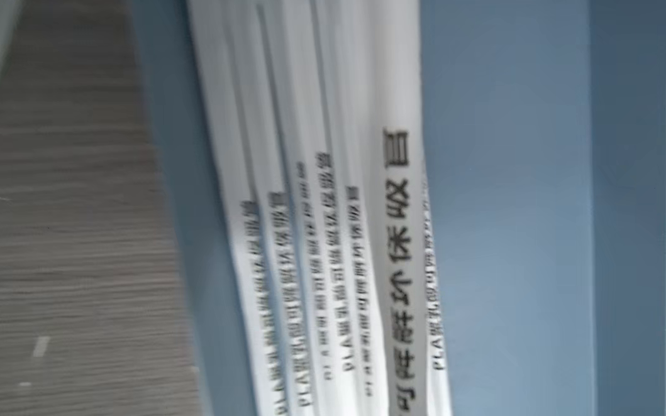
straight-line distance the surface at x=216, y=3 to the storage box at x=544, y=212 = 158 millimeters
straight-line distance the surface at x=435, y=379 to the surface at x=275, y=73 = 143 millimeters
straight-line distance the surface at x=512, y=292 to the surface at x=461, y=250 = 33 millimeters
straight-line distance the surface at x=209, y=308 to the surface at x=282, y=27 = 105 millimeters
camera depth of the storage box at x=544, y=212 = 187 millimeters
